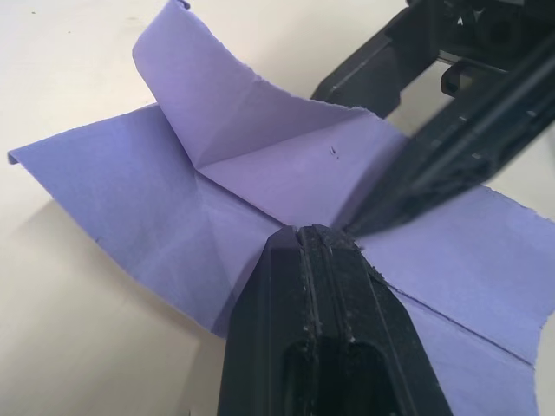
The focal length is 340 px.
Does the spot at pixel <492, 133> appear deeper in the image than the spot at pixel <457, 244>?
no
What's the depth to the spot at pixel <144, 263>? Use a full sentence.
The spot at pixel <144, 263> has a depth from the camera of 81 millimetres.
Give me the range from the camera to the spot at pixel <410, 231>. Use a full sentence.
From where the picture was taken, the spot at pixel <410, 231> is about 100 millimetres away.
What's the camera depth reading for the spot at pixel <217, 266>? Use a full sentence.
The distance between the camera and the spot at pixel <217, 266> comes out to 90 millimetres.
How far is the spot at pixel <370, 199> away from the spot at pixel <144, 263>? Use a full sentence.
Measured in 3D, the distance from the spot at pixel <370, 199> to the spot at pixel <144, 263> is 60 millimetres.
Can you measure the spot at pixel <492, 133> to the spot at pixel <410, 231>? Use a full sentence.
The spot at pixel <492, 133> and the spot at pixel <410, 231> sit about 34 millimetres from each other.
